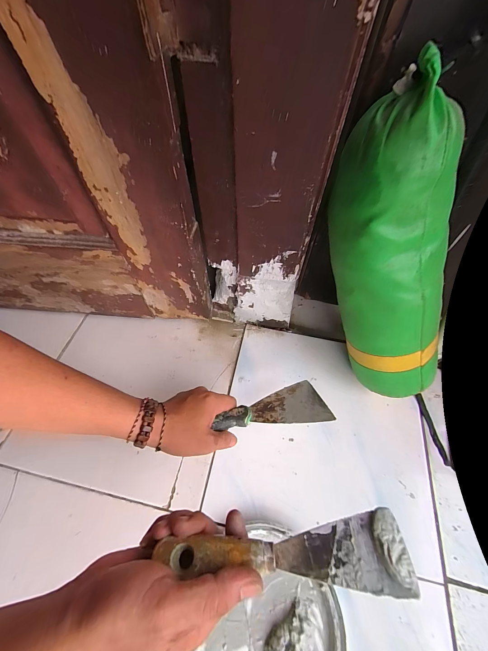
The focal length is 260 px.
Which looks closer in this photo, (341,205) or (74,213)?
(341,205)

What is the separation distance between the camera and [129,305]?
1.443ft

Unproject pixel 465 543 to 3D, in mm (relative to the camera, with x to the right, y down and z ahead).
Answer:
(304, 299, 352)

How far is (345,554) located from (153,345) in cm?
38.6

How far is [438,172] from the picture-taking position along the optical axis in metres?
0.213

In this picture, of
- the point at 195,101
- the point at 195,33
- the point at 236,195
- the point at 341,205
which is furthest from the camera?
the point at 236,195

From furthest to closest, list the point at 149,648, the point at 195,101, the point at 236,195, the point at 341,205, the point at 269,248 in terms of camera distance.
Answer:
the point at 269,248 > the point at 236,195 > the point at 341,205 > the point at 195,101 > the point at 149,648

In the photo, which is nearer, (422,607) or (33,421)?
(33,421)

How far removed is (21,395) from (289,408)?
276mm

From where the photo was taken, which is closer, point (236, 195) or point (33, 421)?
point (33, 421)

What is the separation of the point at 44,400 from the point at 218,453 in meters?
0.232

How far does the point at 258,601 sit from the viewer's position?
29.0cm

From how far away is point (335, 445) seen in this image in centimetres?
38.5

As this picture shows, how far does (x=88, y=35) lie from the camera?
17.1cm

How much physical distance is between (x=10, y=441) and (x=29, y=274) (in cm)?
24.7

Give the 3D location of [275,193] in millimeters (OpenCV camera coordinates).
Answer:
(34, -140, 273)

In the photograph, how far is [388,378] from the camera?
0.352m

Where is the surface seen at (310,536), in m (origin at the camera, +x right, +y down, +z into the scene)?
(0.049, 0.156, 0.190)

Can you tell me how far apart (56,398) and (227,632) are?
307 mm

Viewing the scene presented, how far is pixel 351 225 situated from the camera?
25.8 centimetres

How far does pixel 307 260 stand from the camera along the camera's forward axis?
47.8cm

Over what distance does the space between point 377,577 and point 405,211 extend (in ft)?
0.923

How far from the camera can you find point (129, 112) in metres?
0.204
